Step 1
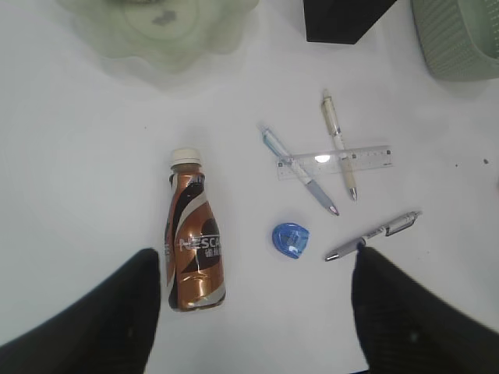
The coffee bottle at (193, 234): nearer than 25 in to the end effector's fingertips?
yes
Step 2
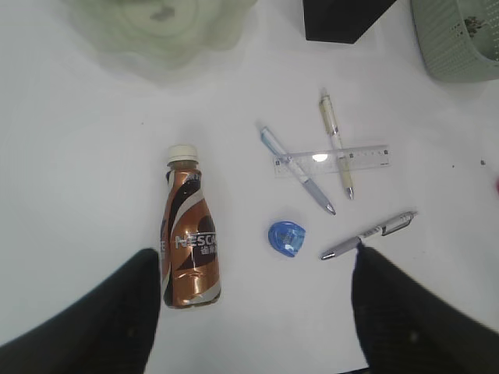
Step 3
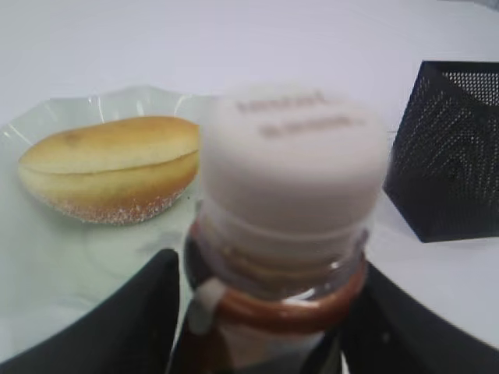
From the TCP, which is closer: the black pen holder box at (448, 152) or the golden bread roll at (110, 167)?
golden bread roll
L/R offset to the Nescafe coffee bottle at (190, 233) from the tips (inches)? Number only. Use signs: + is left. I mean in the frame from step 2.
+2.5
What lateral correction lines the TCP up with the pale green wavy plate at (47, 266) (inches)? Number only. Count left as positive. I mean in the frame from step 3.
+4.7
